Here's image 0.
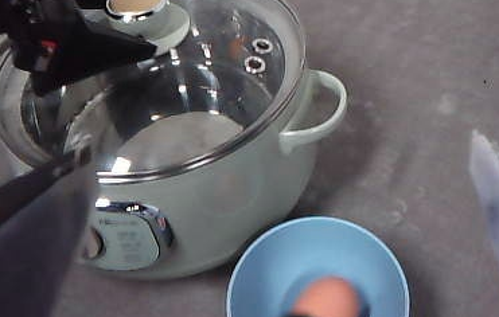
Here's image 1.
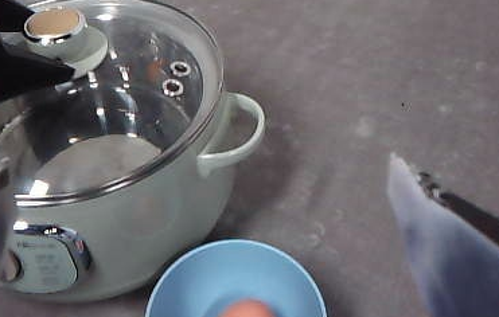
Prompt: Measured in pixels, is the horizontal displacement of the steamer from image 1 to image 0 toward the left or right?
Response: right

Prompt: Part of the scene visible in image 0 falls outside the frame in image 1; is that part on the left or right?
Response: left

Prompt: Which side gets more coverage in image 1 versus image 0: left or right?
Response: right

